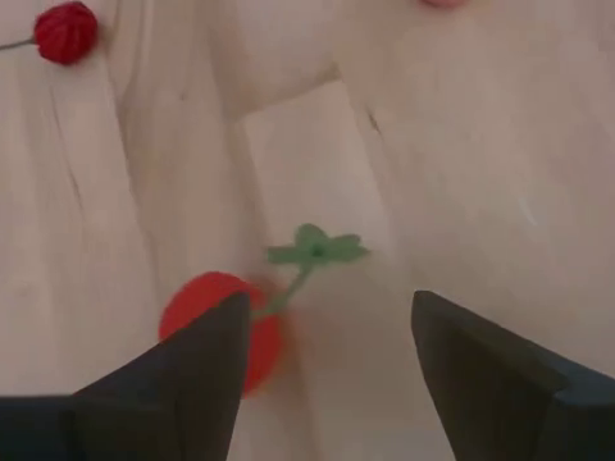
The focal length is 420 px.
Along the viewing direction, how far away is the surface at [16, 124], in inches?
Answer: 7.3in
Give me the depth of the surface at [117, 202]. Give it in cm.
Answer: 16.7cm
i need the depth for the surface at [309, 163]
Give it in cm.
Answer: 14.9cm
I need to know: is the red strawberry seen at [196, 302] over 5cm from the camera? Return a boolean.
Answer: True
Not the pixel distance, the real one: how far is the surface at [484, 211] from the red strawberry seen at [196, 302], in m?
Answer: 0.094m
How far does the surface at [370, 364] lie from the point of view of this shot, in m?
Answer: 0.135m
